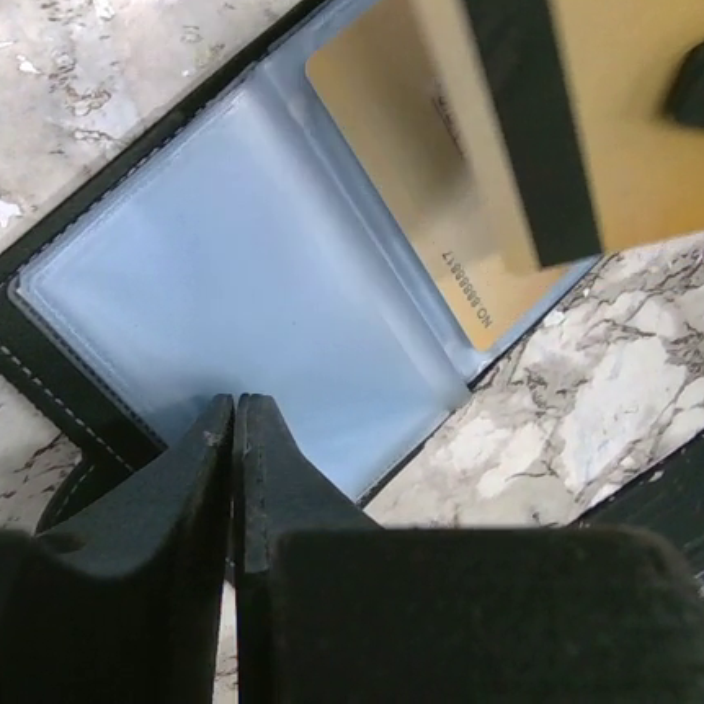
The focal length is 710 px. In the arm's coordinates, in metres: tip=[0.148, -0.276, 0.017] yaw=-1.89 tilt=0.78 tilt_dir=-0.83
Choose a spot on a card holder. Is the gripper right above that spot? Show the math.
Card holder: pixel (219, 275)
Going straight down, the gripper lands at: (220, 396)
Gap right in the image ≈ -0.003 m
Gap up in the image ≈ 0.028 m
Image right, in the arm's axes = (cos(yaw), sin(yaw)) = (cos(-1.89), sin(-1.89)) = (-0.314, -0.949)
Image up, in the arm's axes = (-sin(yaw), cos(yaw)) = (0.949, -0.314)
Move = gap right * image right + gap up * image up = -0.003 * (-0.314, -0.949) + 0.028 * (0.949, -0.314) = (0.028, -0.006) m
New position = tip + move = (0.148, -0.276) + (0.028, -0.006) = (0.176, -0.282) m
Distance to move = sqrt(0.028^2 + (-0.006)^2) = 0.029 m
Lined up (within 0.02 m)? 0.029 >= 0.02, so no
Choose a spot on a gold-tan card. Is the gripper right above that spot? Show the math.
Gold-tan card: pixel (373, 75)
Going straight down, the gripper lands at: (220, 396)
Gap right in the image ≈ 0.032 m
Gap up in the image ≈ 0.069 m
Image right, in the arm's axes = (cos(yaw), sin(yaw)) = (cos(-1.89), sin(-1.89)) = (-0.314, -0.949)
Image up, in the arm's axes = (-sin(yaw), cos(yaw)) = (0.949, -0.314)
Move = gap right * image right + gap up * image up = 0.032 * (-0.314, -0.949) + 0.069 * (0.949, -0.314) = (0.055, -0.052) m
New position = tip + move = (0.148, -0.276) + (0.055, -0.052) = (0.203, -0.328) m
Distance to move = sqrt(0.055^2 + (-0.052)^2) = 0.076 m
Lined up (within 0.02 m)? 0.076 >= 0.02, so no
